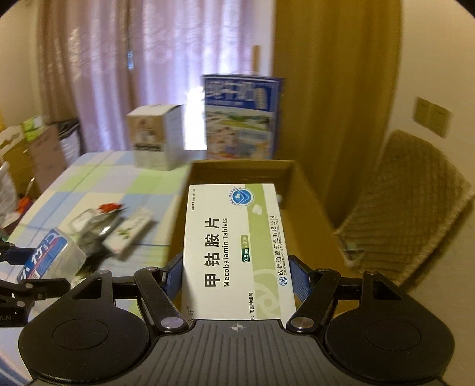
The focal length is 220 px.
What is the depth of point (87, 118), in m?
1.381
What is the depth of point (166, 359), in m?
0.043
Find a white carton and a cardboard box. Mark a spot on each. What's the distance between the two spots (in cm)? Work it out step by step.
White carton: at (236, 270), depth ≈ 12.1 cm
Cardboard box: at (156, 126), depth ≈ 57.3 cm
Offset across the image ≈ 34.5 cm
Depth offset = 57.3 − 12.1 = 45.2 cm
Distance = √(offset across the image² + depth offset²) = √(34.5² + 45.2²) = 56.9 cm
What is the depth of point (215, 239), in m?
0.134
